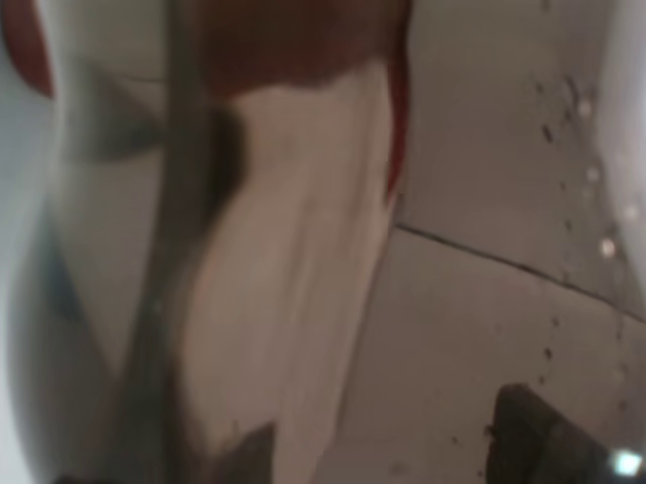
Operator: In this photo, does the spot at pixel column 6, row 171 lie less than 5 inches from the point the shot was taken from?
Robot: nope
